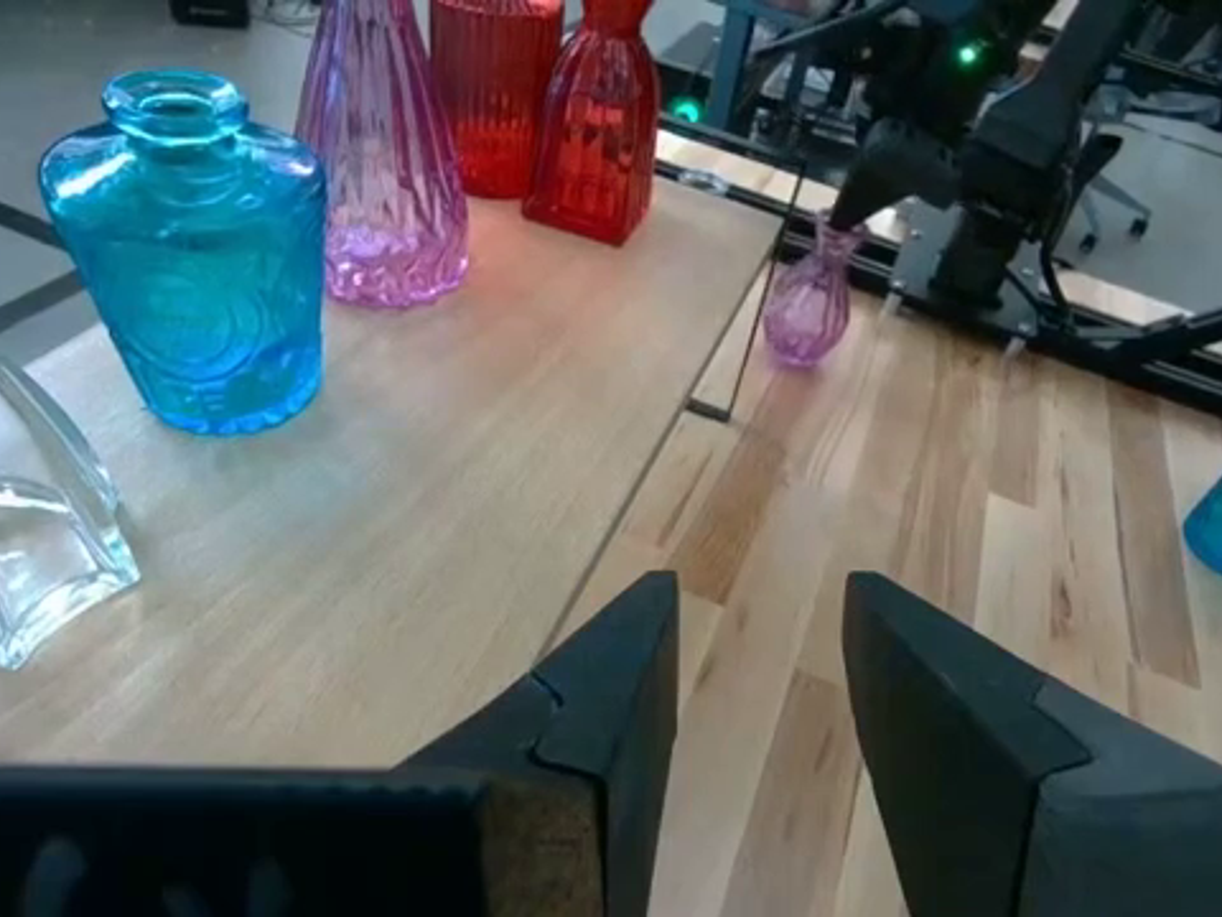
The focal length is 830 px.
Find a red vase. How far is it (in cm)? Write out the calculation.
Pixel: (599, 128)
Edges: (547, 106), (654, 127)
Apparent span = √((654 − 547)² + (127 − 106)²) = 109 px
Physical span ≈ 4.8 cm
Distance from the camera = focal length × physical span / apparent span = 830 × 4.8 / 109 = 36.6 cm
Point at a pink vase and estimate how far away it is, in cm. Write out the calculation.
Pixel: (808, 301)
Edges: (789, 362), (834, 229)
Apparent span = √((834 − 789)² + (362 − 229)²) = 140 px
Physical span ≈ 9.7 cm
Distance from the camera = focal length × physical span / apparent span = 830 × 9.7 / 140 = 57.5 cm
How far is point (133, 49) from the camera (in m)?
2.67
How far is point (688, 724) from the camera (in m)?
0.38
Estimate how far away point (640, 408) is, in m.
0.31
